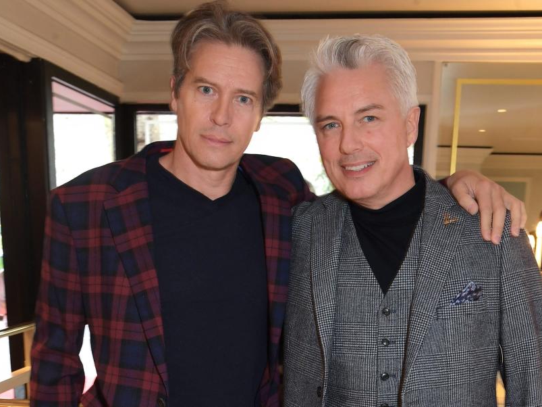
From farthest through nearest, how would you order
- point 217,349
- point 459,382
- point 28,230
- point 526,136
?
point 526,136, point 28,230, point 217,349, point 459,382

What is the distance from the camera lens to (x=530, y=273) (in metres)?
1.02

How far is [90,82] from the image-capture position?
3.34 meters

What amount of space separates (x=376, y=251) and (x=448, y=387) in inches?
15.4

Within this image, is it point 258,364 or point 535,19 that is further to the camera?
point 535,19

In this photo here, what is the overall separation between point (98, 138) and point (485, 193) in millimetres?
3466

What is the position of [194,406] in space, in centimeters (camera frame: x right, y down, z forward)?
(-22, 60, 120)

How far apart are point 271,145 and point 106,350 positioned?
9.56 ft

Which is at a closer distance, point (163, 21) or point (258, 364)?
point (258, 364)

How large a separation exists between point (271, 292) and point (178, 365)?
341 mm

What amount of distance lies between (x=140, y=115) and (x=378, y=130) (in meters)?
3.26

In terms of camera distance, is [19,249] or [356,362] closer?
[356,362]

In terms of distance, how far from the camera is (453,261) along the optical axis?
3.42ft

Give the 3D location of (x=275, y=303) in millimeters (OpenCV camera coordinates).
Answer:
(13, 310, 1258)

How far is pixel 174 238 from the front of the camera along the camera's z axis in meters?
1.23

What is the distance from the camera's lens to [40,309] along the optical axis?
1196 mm

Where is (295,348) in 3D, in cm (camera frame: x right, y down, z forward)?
(7, 43, 120)

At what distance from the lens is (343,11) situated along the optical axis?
3.32 m

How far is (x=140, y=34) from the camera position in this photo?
3.64 metres

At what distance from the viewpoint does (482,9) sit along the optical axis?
3.19 m

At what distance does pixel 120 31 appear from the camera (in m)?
3.52

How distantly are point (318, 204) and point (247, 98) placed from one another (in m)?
0.41

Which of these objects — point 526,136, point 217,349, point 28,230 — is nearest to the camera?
point 217,349
